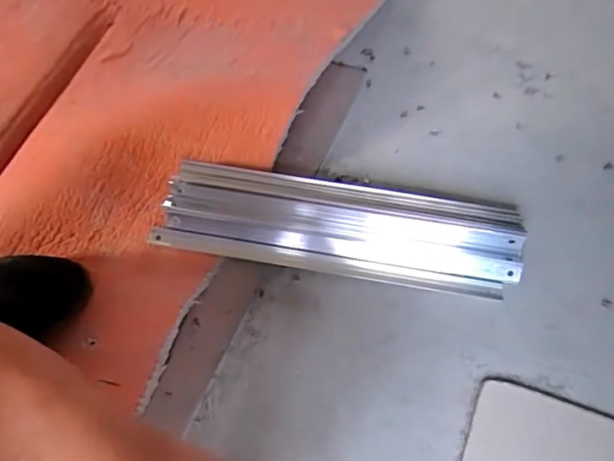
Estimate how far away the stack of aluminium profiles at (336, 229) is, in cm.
49.5
